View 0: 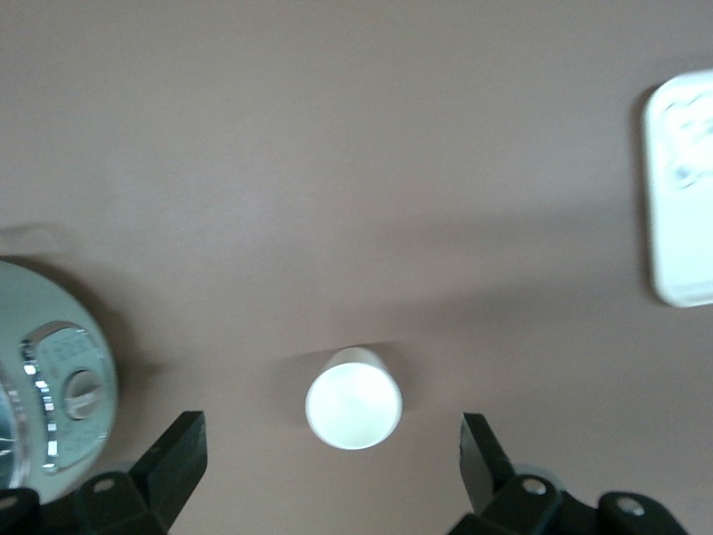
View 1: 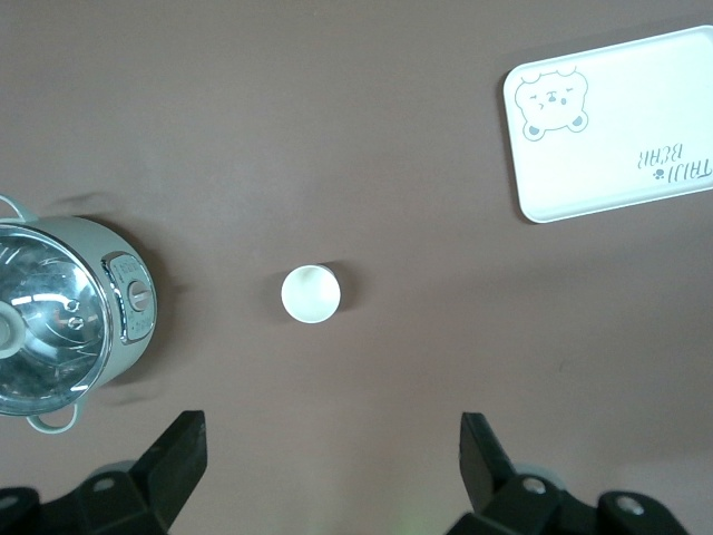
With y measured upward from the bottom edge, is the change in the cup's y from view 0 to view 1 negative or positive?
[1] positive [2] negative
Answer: [1]
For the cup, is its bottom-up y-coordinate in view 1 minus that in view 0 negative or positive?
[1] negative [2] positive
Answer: [2]
